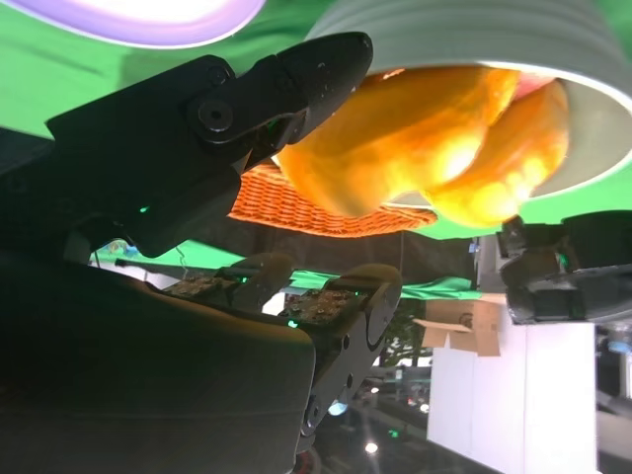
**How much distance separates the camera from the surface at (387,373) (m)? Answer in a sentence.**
The depth is 5.60 m.

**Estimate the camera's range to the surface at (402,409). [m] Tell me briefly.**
Around 5.42 m.

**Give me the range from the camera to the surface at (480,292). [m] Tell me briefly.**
Close to 1.34 m.

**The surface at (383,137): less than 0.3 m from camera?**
Yes

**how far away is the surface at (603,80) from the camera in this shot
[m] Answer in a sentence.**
That's 0.14 m.

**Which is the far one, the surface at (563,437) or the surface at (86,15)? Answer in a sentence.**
The surface at (563,437), it's more distant.

